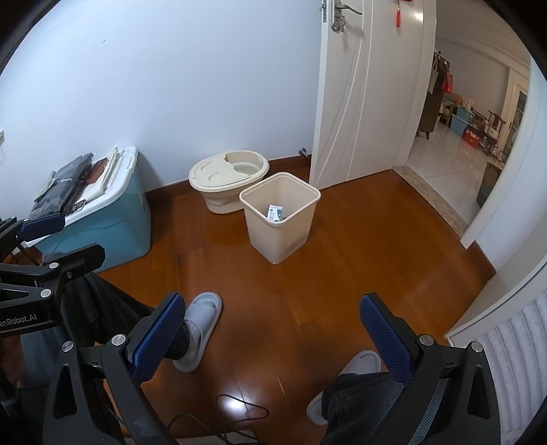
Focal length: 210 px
From the viewpoint of this photo, point (364, 292) is 75.1 cm away.
The small printed packet @ (274, 212) is at a depth of 83.4 cm.
As far as I can tell, point (145, 269) is 81.4 cm from the camera.
The image puts point (134, 145) at a depth of 82.2 cm.
